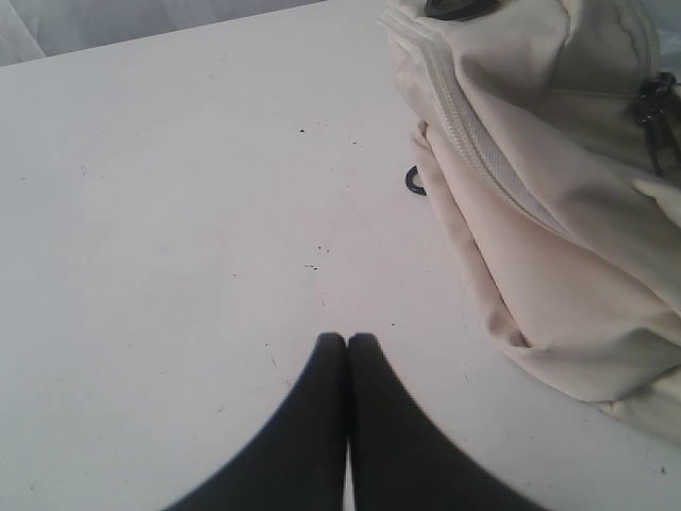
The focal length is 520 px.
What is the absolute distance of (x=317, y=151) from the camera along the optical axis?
0.422 meters

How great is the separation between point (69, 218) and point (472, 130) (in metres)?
0.343

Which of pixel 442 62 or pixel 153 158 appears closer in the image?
pixel 442 62

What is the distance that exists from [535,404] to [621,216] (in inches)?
3.95

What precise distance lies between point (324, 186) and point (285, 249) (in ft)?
0.218

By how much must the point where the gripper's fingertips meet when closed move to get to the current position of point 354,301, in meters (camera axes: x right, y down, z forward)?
(0.007, 0.008, 0.181)

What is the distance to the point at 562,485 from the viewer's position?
0.695ft

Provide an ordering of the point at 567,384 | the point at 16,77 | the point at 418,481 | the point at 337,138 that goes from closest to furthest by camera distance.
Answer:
the point at 418,481 → the point at 567,384 → the point at 337,138 → the point at 16,77

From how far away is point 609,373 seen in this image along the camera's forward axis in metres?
0.214

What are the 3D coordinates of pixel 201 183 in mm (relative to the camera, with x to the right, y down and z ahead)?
(-110, -38, 417)

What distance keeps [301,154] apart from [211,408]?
21.9 cm

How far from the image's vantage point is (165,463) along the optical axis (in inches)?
9.83

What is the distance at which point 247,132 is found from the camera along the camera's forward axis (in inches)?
18.26

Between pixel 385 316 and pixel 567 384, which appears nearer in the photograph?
pixel 567 384

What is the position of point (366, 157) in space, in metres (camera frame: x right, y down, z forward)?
(0.021, -0.058, 0.404)

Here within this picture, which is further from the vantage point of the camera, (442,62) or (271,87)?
(271,87)

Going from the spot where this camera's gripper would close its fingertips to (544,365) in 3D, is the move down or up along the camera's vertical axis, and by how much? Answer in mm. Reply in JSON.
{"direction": "down", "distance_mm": 28}

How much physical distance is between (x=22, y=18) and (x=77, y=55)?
13.7cm

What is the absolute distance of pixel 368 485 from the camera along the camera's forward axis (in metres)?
0.067

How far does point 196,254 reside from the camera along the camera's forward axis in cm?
35.5

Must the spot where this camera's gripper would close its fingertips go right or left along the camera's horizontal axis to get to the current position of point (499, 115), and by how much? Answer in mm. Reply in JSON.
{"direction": "right", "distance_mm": 56}

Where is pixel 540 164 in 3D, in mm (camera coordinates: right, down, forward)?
(70, -24, 185)

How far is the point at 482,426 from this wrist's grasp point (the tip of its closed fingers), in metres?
0.142

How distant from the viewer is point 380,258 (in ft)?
1.058

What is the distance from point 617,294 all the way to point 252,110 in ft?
1.195

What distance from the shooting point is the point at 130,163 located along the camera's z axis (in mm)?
460

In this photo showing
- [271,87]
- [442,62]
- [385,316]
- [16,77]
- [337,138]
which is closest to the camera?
[442,62]
